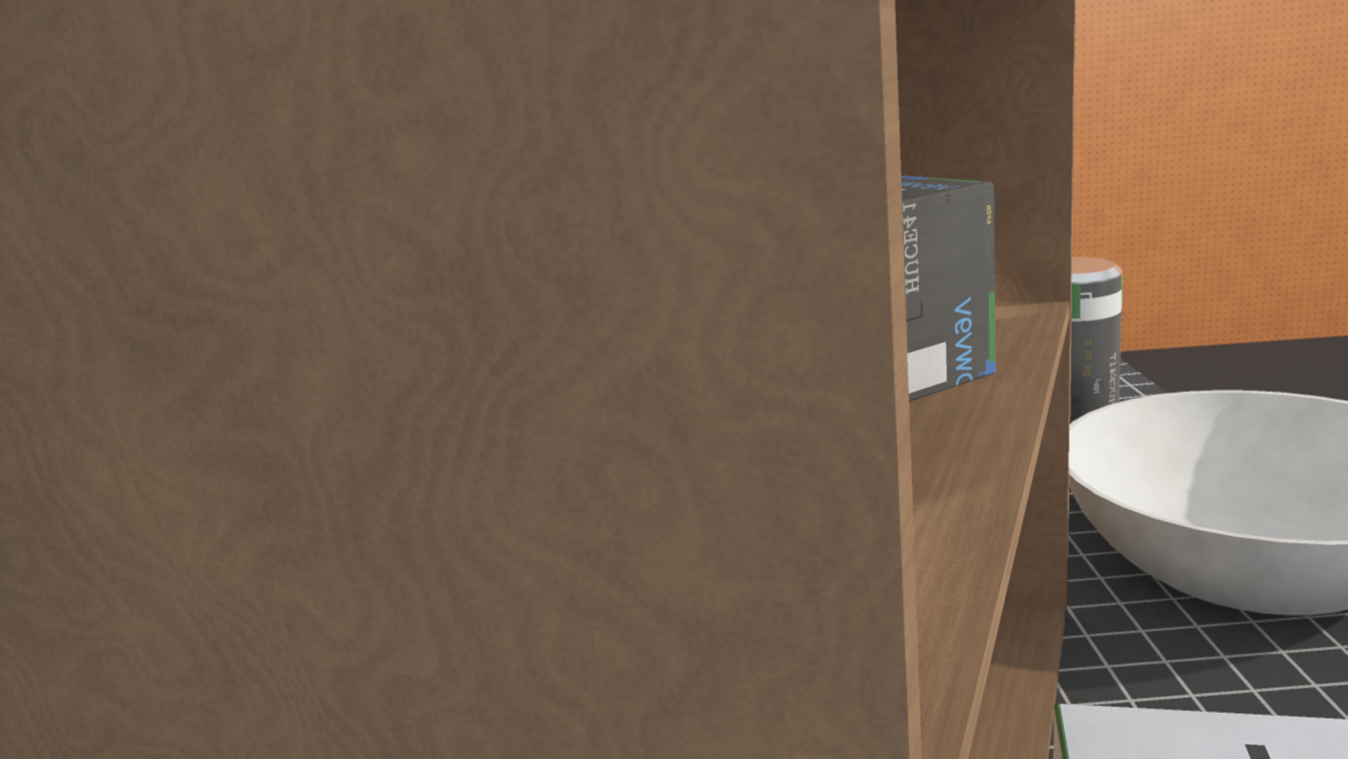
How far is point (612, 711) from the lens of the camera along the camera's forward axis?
0.155 m

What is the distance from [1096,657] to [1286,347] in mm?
3007

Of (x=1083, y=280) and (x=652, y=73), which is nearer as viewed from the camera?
(x=652, y=73)

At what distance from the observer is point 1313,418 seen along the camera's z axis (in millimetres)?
576

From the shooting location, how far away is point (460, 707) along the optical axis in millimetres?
168

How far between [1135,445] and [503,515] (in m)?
0.530

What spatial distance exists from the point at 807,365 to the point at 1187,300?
3319 millimetres

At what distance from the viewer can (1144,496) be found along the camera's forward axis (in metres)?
0.584

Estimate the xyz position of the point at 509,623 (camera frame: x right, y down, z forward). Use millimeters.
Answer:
(-25, 37, 158)

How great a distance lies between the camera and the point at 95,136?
159mm

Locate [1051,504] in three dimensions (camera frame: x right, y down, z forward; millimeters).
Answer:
(176, 58, 489)

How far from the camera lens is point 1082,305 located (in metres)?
0.607

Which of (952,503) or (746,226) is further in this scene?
(952,503)

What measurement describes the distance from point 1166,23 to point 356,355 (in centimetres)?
318.6

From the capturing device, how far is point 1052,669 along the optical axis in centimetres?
45.8

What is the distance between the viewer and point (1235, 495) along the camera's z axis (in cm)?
58.4

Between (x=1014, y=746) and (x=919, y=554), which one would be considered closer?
(x=919, y=554)

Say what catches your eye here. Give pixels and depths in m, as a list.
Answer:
- bowl (1225,486): 0.588 m
